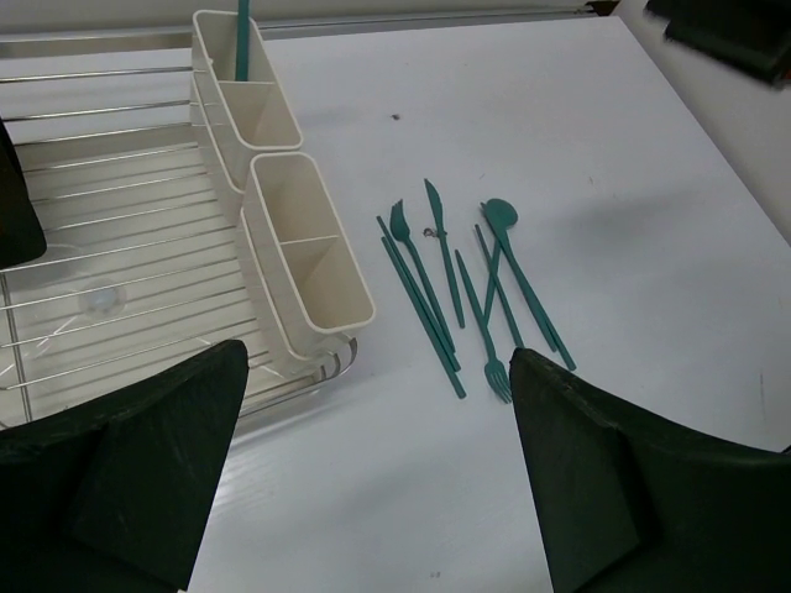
Suppose the photo is turned upside down. Does the knife at [433, 192] end up nearer the bottom than the fork at [496, 373]?
(1) no
(2) yes

2

If the gripper moved sideways into the teal utensil handle at [490, 258], which side of the gripper, right or left, would lead into the contact, as the camera sees it?
(1) right
(2) left

1

